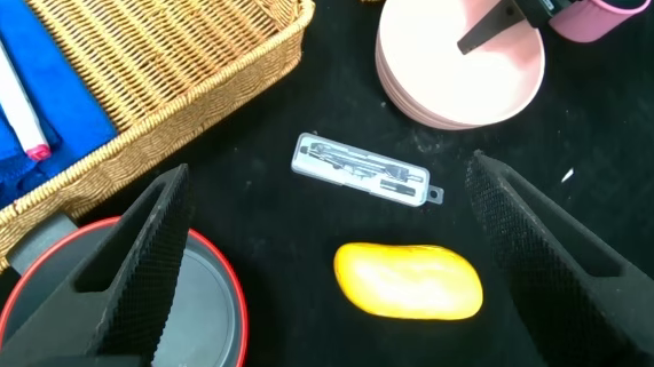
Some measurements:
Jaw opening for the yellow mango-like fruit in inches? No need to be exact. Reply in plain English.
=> The real-world width of the yellow mango-like fruit is close to 2 in.
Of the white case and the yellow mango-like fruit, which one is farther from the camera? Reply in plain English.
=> Of the pair the yellow mango-like fruit and the white case, the one farther out is the white case.
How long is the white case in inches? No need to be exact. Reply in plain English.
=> At full length, the white case measures close to 6 in.
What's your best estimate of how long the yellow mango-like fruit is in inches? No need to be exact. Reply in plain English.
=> Physically, the yellow mango-like fruit is about 4 in in length.
